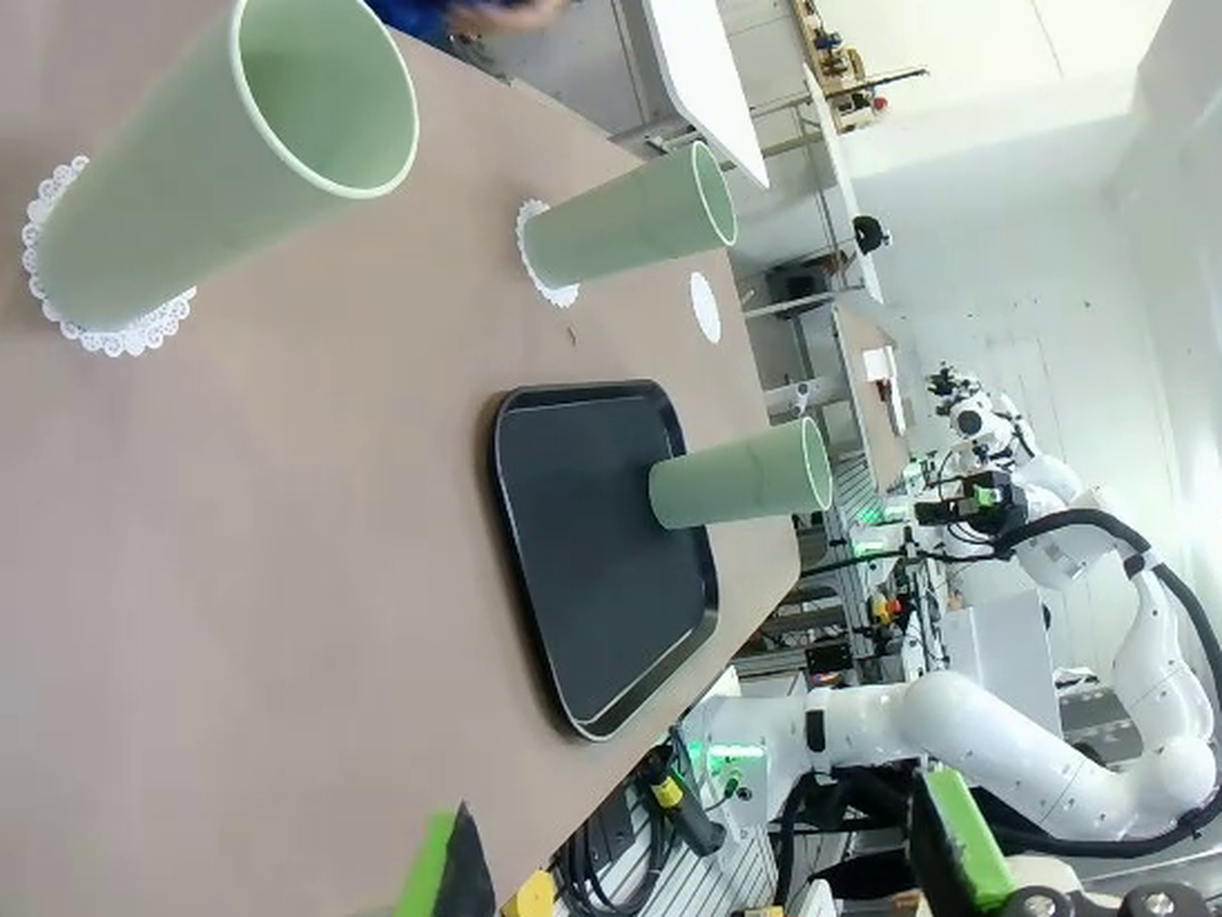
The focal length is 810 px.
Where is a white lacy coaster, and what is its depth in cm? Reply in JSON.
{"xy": [146, 333], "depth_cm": 28.3}
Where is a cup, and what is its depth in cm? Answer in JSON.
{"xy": [219, 163], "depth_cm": 18.6}
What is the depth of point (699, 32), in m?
1.44
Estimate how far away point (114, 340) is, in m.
0.27
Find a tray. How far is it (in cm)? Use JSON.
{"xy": [621, 590], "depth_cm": 67.0}
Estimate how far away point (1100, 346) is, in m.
4.30
